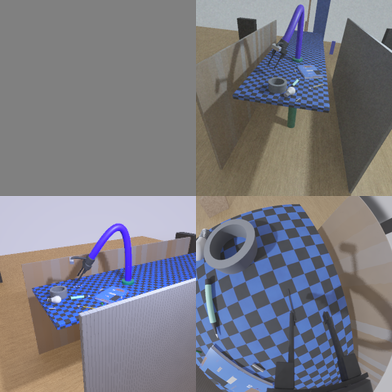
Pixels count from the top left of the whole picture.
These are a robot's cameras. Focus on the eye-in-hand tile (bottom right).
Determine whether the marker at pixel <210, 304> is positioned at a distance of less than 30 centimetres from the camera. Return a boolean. True
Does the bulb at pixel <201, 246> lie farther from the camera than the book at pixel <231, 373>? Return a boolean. False
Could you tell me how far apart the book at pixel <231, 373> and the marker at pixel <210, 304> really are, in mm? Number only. 183
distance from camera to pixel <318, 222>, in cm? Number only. 107.9
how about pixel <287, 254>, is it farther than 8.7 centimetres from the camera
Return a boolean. True
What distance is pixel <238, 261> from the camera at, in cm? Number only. 12.3
